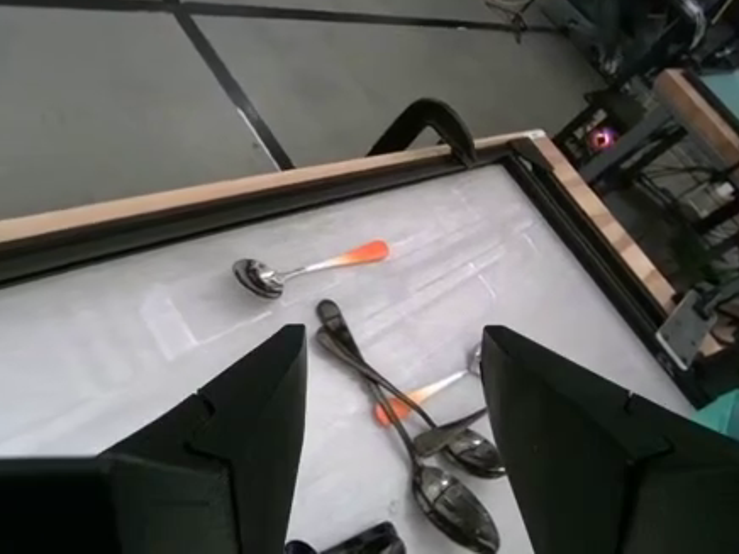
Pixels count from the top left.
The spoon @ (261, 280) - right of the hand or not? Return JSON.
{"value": false}

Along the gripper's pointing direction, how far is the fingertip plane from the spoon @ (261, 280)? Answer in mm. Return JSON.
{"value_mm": 261}

